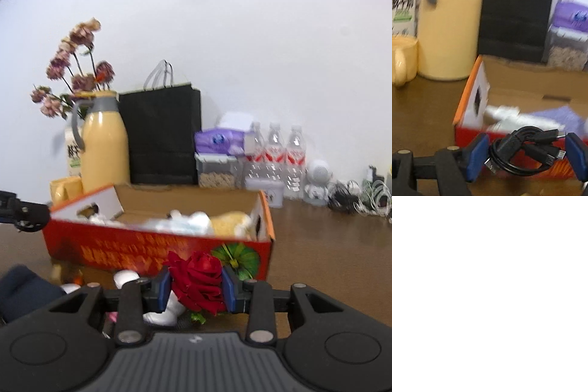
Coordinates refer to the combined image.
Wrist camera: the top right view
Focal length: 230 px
Tell me the distance from the viewpoint to the black paper bag at (518, 1).
532 mm
Tell me the distance from the viewpoint to the milk carton at (401, 4).
500 mm
Tell me the distance from the viewpoint to the yellow jug at (451, 13).
422 mm
Tell me the distance from the viewpoint to point (531, 24).
551 mm
Tell me the distance from the viewpoint to point (510, 18).
553 mm
Tell me the distance from the viewpoint to the yellow mug at (395, 62).
392 mm
Depth-wise, point (537, 89) or point (409, 113): which comes first?
Point (409, 113)
